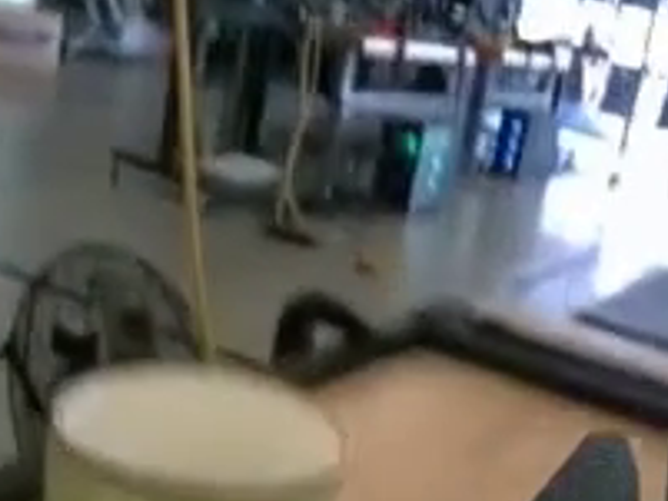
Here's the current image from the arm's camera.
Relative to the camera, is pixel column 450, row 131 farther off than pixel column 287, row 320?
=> yes
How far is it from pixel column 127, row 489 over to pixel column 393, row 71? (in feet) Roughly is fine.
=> approximately 19 feet
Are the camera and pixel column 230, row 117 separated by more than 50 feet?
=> no
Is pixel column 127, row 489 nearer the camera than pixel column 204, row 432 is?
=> yes
